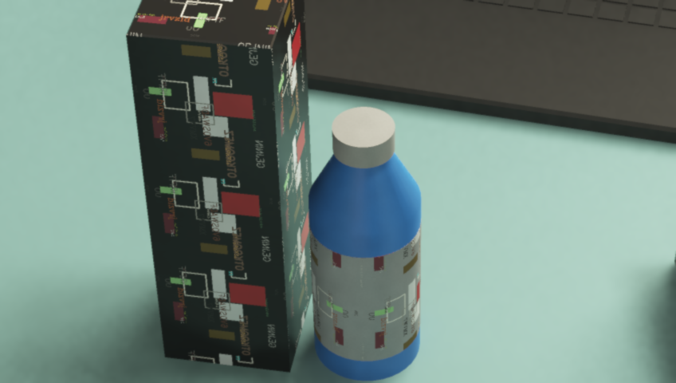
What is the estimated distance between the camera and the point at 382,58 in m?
1.153

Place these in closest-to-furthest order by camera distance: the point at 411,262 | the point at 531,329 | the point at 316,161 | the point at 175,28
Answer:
1. the point at 175,28
2. the point at 411,262
3. the point at 531,329
4. the point at 316,161

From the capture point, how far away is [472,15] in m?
1.185

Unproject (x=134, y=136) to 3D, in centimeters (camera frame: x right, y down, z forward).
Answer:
(-12.1, -3.2, 112.2)

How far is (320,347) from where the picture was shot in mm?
975

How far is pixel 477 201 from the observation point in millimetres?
1072

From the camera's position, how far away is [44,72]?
1171mm

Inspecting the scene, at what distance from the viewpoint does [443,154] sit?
110.3 centimetres

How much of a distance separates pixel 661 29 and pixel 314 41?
215mm

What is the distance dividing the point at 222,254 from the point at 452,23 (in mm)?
314

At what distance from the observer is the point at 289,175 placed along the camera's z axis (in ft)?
2.999

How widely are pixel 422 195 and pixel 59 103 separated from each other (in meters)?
0.236

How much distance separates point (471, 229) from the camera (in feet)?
3.459

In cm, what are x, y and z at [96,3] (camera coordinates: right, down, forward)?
(-15.7, -12.2, 122.4)

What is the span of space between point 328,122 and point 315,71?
0.122 feet

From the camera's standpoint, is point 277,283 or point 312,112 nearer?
point 277,283

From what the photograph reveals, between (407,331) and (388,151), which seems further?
(407,331)
